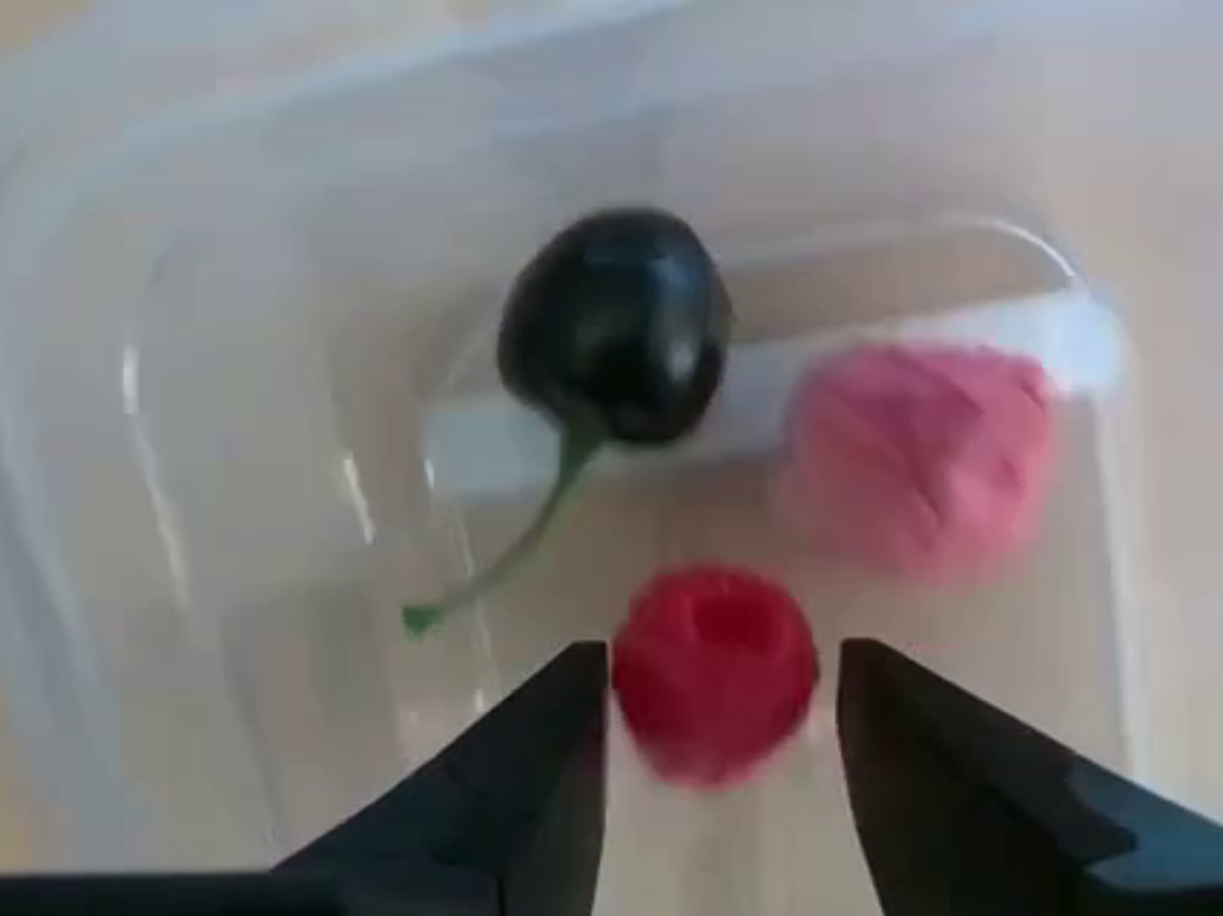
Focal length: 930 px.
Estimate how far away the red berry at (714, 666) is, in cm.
10.5
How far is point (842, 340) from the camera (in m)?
0.104
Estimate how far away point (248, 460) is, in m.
0.112
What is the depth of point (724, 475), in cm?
10.8
